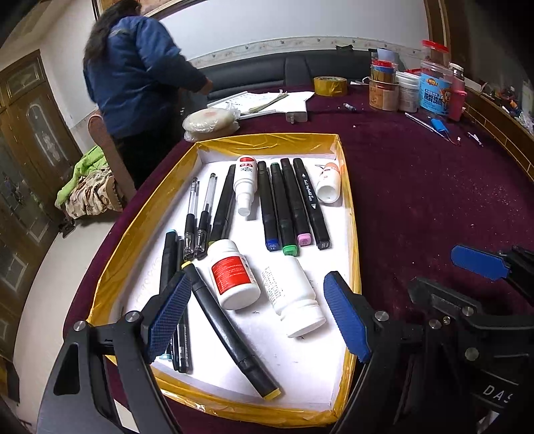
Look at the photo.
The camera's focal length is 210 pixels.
> Find the depth of the black pen at (316,217). [millimetres]
200 mm
> If I'm looking through this camera, how far away is the white bottle at (245,180)? [millimetres]
244 mm
> The white bottle at (245,180): how wide? [millimetres]
28 mm
